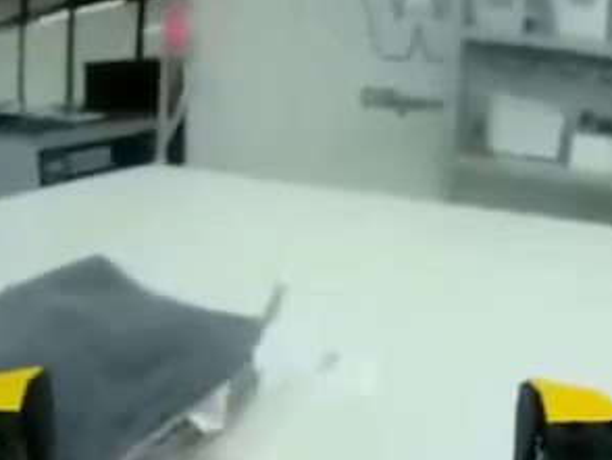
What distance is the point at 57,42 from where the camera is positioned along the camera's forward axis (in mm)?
3652

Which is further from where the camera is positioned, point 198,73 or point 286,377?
point 198,73

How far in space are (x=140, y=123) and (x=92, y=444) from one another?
8.392 ft

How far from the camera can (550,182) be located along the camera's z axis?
7.039 ft

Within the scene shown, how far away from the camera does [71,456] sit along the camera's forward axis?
0.534 ft

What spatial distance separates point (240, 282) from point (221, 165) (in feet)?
7.77

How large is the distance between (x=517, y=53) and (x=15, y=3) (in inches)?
197.93

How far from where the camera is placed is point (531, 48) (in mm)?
2038

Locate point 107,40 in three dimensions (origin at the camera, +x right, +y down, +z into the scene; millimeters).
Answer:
(-1812, -1712, 3452)

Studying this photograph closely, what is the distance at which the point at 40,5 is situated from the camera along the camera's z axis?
3.61 metres

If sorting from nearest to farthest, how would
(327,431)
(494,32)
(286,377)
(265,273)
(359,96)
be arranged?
(327,431), (286,377), (265,273), (494,32), (359,96)

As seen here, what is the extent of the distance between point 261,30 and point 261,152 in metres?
0.76

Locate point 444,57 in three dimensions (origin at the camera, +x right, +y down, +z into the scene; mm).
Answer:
(792, -946, 2243)

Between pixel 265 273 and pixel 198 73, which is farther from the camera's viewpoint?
pixel 198 73

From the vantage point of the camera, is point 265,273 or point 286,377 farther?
point 265,273

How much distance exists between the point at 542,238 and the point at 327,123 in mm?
2025

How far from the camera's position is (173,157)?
2.75m

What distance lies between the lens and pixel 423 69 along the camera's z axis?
230.0 cm

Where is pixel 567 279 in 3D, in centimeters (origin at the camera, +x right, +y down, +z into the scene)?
(33.8, 7.2, 49.7)

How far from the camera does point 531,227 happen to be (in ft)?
2.38

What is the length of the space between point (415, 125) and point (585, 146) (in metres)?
0.98

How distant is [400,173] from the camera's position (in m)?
2.51

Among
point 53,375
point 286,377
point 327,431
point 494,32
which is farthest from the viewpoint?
point 494,32
